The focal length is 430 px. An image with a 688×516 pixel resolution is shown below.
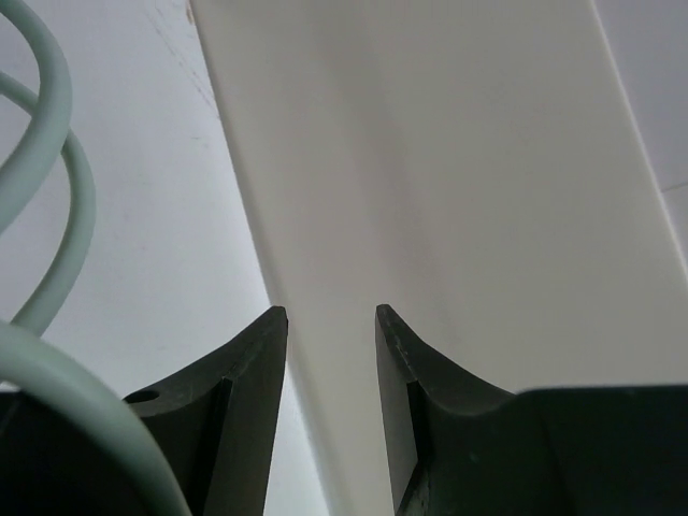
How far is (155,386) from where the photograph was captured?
8.2cm

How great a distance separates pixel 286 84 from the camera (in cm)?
65.9

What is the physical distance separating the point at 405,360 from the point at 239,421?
3.7 cm

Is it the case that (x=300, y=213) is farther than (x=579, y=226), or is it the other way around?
(x=300, y=213)

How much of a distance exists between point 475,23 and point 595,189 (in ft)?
0.801

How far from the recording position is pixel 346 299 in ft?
2.133

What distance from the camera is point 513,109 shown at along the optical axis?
1.638 feet

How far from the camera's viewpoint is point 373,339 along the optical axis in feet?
2.083

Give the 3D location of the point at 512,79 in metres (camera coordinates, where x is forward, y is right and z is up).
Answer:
(0.495, 0.195, 0.214)

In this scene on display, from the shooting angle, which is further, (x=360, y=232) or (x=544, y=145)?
(x=360, y=232)

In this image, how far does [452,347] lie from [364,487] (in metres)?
0.289

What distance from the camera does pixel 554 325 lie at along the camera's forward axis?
505mm

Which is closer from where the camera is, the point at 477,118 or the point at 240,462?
the point at 240,462

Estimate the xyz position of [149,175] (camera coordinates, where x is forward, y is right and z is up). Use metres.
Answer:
(0.571, -0.265, 0.115)

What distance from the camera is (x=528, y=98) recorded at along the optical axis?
19.25 inches

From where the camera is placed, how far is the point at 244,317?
644mm

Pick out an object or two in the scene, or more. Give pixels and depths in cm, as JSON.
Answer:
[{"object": "back wall", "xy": [452, 161], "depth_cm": 54.4}, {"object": "headband", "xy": [82, 194], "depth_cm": 48.5}]

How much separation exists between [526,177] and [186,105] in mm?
513
